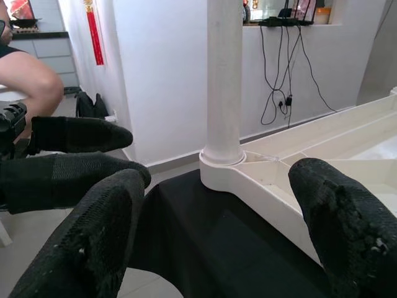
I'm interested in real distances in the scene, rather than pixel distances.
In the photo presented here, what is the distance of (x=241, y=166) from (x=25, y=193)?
200 millimetres

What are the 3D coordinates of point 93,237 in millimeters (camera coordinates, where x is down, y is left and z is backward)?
(22, 26, -62)

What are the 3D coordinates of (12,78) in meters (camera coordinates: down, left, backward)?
(-0.246, 0.662, -0.891)

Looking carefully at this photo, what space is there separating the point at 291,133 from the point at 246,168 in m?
0.09

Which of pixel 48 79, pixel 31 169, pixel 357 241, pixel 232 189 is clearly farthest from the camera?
pixel 48 79

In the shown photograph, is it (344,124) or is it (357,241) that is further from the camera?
(344,124)

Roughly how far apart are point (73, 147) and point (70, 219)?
0.480ft

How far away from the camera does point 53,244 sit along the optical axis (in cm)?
5.9

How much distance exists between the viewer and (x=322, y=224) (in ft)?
0.25

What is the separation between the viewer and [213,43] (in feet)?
0.76

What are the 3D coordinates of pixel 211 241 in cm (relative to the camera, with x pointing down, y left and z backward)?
(8.5, -1.0, -23.1)

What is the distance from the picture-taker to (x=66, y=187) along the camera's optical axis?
0.394ft

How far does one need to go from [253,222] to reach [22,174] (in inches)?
7.75

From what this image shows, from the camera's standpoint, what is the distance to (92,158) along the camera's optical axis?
132mm

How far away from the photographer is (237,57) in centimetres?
23.9

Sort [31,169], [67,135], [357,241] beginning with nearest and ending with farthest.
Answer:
[357,241] < [31,169] < [67,135]

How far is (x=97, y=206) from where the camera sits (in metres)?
0.07

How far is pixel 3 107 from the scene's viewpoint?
14.6 cm

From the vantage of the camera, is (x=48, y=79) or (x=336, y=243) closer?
(x=336, y=243)

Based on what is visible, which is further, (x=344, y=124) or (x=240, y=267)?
(x=344, y=124)

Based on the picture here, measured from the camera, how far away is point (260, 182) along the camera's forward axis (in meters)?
0.28

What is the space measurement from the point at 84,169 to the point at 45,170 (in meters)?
0.02

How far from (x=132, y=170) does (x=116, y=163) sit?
4.4cm
